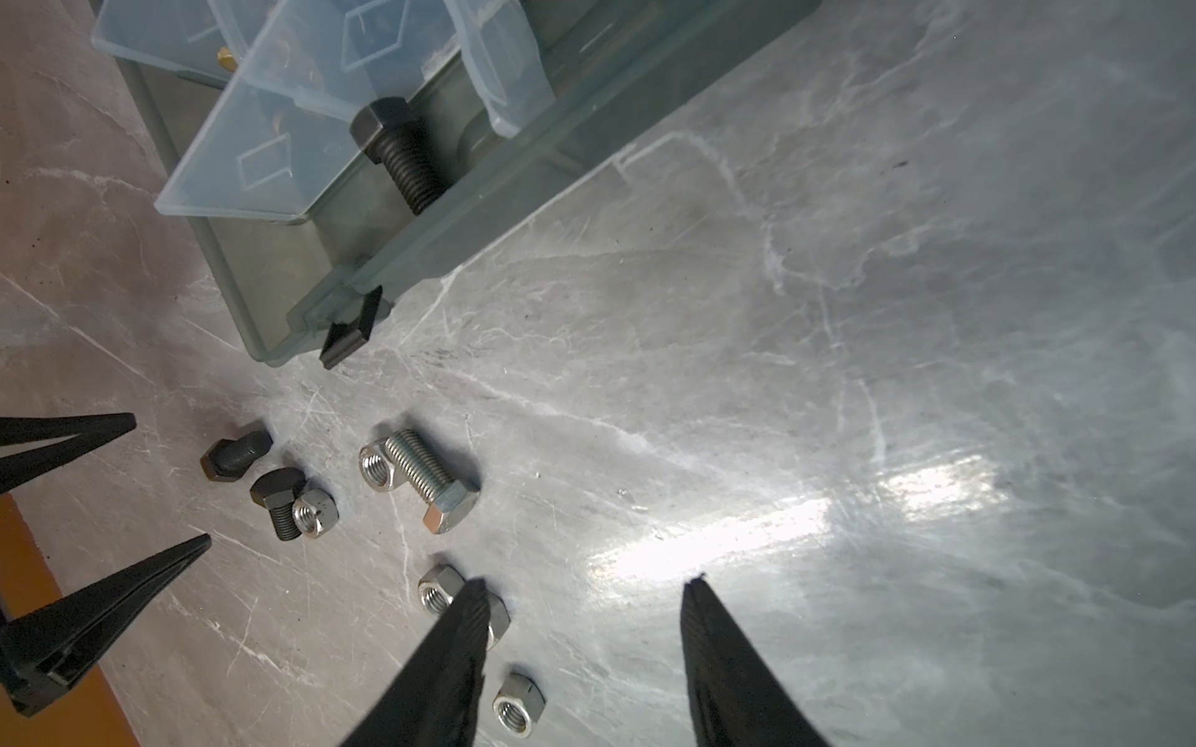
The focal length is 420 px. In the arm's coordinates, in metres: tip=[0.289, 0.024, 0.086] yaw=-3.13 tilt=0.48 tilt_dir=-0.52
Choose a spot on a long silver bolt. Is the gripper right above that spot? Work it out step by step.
Long silver bolt: at (424, 479)
Where the gripper would land: (669, 461)
Offset right in the image ≈ -0.112 m
Offset up in the image ≈ -0.024 m
Image right, in the arm's axes = (cos(yaw), sin(yaw)) = (cos(-3.13), sin(-3.13)) = (-1.000, -0.012)
Image up, in the arm's axes = (-sin(yaw), cos(yaw)) = (0.012, -1.000)
Move = offset right × image right + offset up × image up = -0.112 × (-1.000, -0.012) + (-0.024) × (0.012, -1.000) = (0.112, 0.025) m
Goal = tip + move = (0.289, 0.024) + (0.112, 0.025) = (0.401, 0.049) m
Distance to move = √(0.112² + 0.025²) = 0.115 m
Lined up (within 0.02 m)? 0.115 ≥ 0.02, so no
